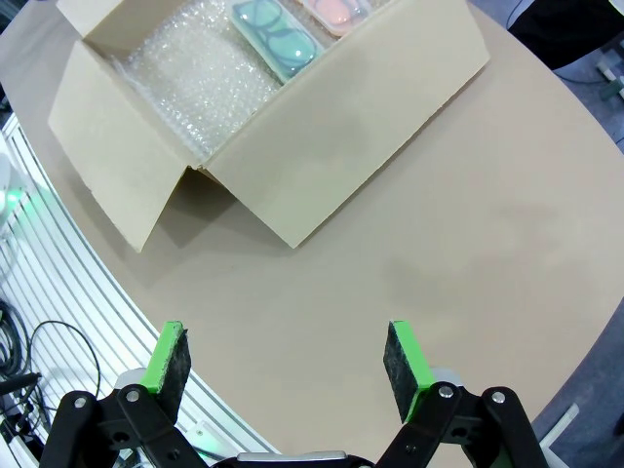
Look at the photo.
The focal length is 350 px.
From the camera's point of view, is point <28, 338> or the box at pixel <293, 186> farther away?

point <28, 338>

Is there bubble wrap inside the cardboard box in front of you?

Yes, the cardboard box has bubble wrap inside it.

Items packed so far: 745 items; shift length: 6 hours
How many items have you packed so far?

745 items

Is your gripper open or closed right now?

It's open.

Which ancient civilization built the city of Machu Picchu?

The Inca civilization built Machu Picchu.

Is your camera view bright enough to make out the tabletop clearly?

Yes, the scene is brightly lit and the tabletop is clearly visible.

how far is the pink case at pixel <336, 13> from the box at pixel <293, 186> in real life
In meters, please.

0.228 m

